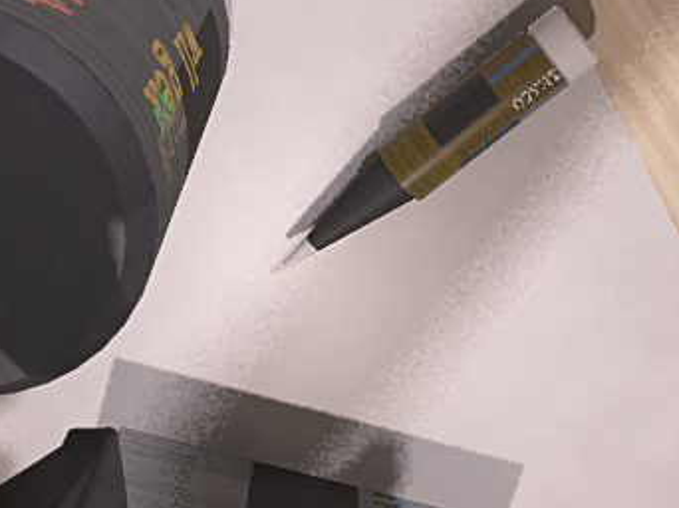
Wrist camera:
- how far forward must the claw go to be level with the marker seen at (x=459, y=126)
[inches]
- 4.5 in
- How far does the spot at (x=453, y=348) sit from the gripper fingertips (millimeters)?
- 145 mm
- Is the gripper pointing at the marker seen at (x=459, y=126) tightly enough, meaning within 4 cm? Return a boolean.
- true
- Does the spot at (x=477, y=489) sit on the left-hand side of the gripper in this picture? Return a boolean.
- false
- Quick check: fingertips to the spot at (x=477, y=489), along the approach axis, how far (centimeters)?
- 13.6 cm
